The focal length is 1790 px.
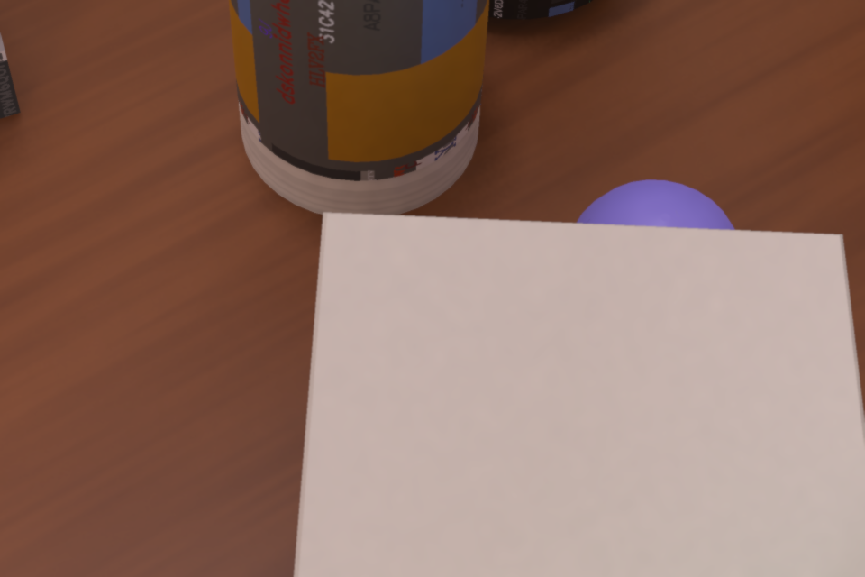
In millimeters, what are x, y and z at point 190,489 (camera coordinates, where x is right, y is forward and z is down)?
(-51, 378, 43)

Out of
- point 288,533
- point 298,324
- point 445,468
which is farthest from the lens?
point 298,324

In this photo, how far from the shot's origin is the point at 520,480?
0.303 m

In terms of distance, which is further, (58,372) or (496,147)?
(496,147)

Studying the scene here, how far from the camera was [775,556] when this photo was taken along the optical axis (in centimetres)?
29.6

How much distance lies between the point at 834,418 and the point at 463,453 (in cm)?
6.5

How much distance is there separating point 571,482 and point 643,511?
0.013m

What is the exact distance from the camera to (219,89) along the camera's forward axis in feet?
1.440

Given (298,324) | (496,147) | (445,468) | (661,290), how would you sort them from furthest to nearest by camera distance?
(496,147) > (298,324) > (661,290) > (445,468)

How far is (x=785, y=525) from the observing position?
299mm

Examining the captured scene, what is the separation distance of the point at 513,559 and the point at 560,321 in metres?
0.048

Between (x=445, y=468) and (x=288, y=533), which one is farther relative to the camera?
(x=288, y=533)

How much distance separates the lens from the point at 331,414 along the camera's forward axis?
308mm

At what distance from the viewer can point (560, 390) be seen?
312 mm

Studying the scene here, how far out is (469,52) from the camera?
39.0 centimetres

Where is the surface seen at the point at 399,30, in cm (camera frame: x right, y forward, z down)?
(-0.7, 36.6, -5.3)

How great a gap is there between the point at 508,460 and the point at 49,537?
0.380ft

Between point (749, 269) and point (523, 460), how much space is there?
5.9cm

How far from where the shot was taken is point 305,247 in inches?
16.28

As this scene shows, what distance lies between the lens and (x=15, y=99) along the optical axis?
42.8cm

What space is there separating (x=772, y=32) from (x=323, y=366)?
0.193m

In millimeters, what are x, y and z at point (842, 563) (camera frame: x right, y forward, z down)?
(68, 296, 45)

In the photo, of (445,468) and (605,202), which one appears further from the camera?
(605,202)
